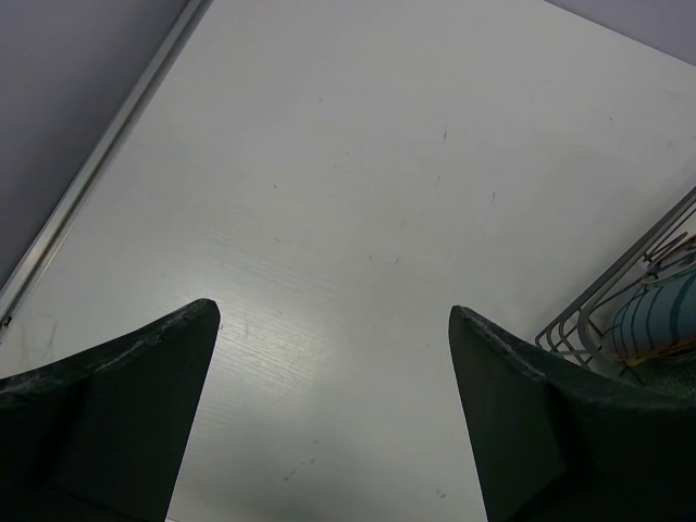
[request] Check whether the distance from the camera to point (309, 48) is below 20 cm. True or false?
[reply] False.
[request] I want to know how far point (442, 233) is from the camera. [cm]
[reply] 43.6 cm or so.
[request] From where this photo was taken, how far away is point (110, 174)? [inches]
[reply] Approximately 15.6 in.
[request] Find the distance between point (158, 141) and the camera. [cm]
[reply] Roughly 41.3 cm from the viewpoint.
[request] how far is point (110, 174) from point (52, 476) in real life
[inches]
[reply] 15.3 in
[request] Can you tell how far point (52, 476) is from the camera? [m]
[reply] About 0.070 m from the camera.
